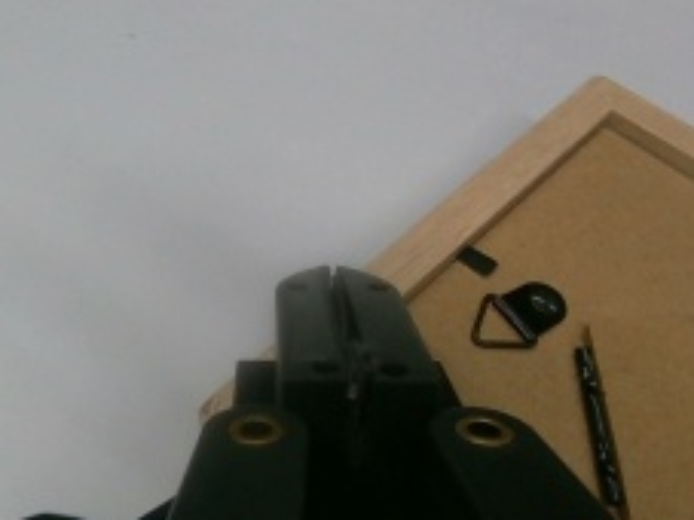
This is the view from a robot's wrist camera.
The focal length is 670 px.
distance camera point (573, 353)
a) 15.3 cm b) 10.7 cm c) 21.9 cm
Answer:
a
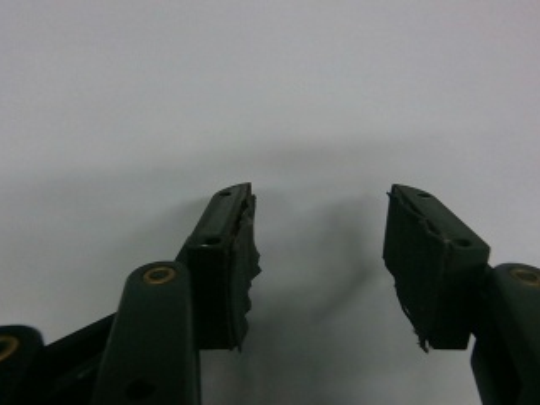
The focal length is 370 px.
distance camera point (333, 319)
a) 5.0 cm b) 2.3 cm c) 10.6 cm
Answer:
c
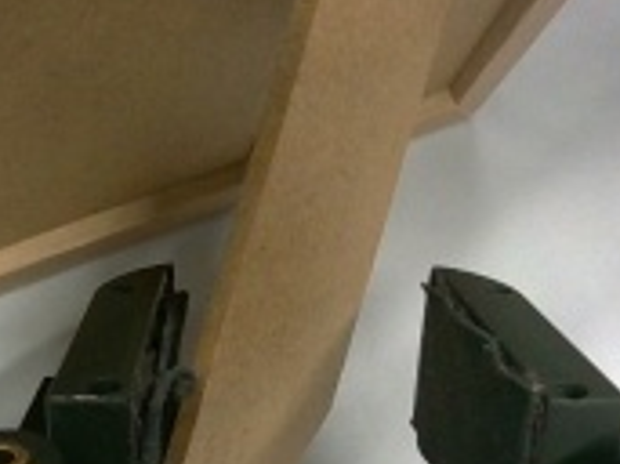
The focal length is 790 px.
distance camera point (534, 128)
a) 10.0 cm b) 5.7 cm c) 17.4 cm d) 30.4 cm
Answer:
c
